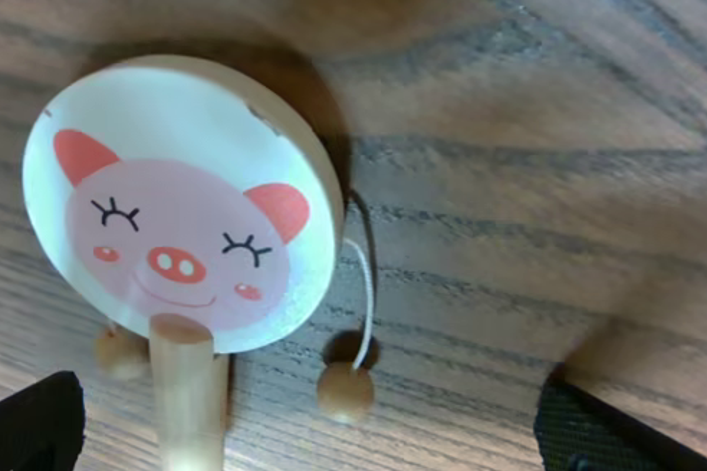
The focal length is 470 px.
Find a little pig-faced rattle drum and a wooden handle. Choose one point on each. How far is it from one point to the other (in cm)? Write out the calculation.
Little pig-faced rattle drum: at (180, 201), depth ≈ 6.9 cm
Wooden handle: at (186, 409), depth ≈ 9.5 cm
Difference across the image ≈ 4.1 cm
Depth difference = 9.5 − 6.9 = 2.6 cm
Straight-line distance = √(difference across the image² + depth difference²) = √(4.1² + 2.6²) = 4.9 cm
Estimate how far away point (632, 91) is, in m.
0.061
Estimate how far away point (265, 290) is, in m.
0.076
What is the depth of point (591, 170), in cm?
6.8
